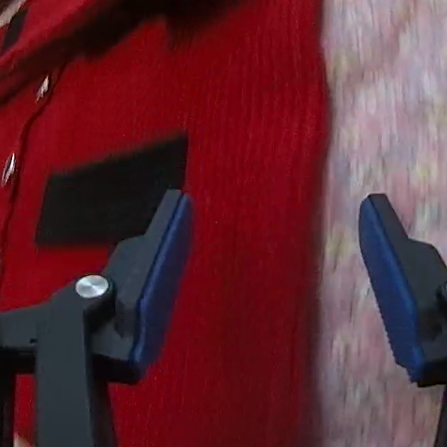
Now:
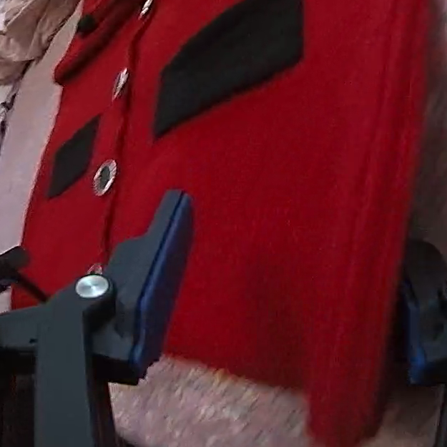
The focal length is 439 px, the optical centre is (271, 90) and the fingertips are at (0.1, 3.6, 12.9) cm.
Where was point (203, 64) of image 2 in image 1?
[86, 194]
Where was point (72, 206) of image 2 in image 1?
out of view
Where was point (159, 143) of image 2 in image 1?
[42, 255]
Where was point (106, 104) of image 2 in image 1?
out of view
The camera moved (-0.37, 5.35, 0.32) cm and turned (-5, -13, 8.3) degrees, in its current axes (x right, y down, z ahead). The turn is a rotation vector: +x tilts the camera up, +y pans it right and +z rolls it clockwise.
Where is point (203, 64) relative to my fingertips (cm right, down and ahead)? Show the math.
Match in image 1: (86, 194)
Lens distortion: too large to triangulate
Depth ≈ 20.9 cm
Right of the camera = (x - centre x) * depth / focal length = (203 - 271) * 20.9 / 439 = -3.2 cm
Down from the camera = (y - centre y) * depth / focal length = (64 - 90) * 20.9 / 439 = -1.2 cm
From the fingertips = (right, down, depth) - fingertips = (-3.2, -1.2, 20.9) - (0.1, 3.6, 12.9) = (-3.3, -4.8, 8.0) cm
Is that point where the fingertips would close? no
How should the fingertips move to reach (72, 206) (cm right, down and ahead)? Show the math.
Match in image 1: out of view, so can't triangulate
Depth ≈ 29.1 cm
Right of the camera ≈ -14.6 cm
Down from the camera ≈ 8.5 cm
From the fingertips = (right, down, depth) - fingertips = (-14.6, 8.5, 29.1) - (0.1, 3.6, 12.9) = (-14.7, 4.9, 16.2) cm
Is that point where the fingertips would close? no
